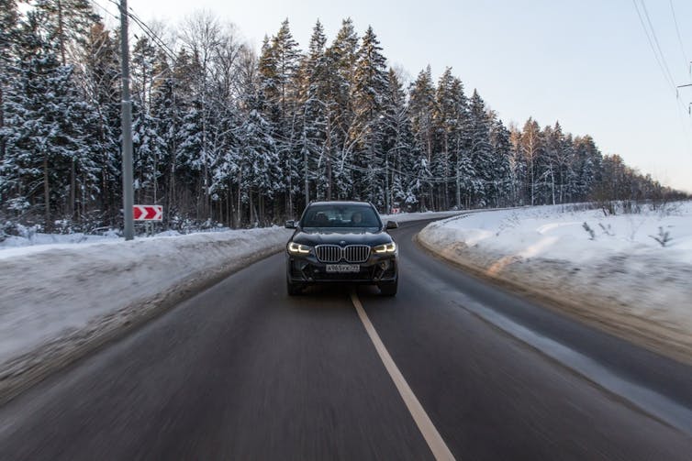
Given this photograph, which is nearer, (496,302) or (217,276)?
(496,302)

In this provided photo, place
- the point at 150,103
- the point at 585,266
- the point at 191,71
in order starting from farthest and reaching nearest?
the point at 150,103
the point at 191,71
the point at 585,266

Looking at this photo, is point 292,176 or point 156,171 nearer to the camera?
point 156,171

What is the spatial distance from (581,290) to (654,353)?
7.46ft

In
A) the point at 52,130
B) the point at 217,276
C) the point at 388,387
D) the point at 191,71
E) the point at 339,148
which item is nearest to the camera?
the point at 388,387

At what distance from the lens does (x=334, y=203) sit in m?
9.05

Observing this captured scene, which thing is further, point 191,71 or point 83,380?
point 191,71

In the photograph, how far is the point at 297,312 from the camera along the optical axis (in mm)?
6438

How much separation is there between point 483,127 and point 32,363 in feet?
245

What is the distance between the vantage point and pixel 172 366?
13.6ft

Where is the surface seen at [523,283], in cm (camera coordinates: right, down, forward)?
(361, 108, 848)

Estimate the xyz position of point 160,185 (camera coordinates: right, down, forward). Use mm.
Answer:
(-20977, -5076, 47094)

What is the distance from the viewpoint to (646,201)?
80.6 ft

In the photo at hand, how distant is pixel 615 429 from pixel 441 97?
2528 inches

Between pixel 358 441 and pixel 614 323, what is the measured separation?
15.1ft

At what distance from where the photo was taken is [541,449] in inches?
103

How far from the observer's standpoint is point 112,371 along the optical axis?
3.98 meters

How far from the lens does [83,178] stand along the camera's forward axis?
1204 inches

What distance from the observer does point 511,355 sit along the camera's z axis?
4.52m

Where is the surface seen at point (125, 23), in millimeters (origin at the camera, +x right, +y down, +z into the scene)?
(-6261, -5884, 11836)

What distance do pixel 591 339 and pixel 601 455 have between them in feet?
9.28

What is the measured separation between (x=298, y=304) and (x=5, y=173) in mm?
28768

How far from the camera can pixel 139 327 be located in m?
5.58
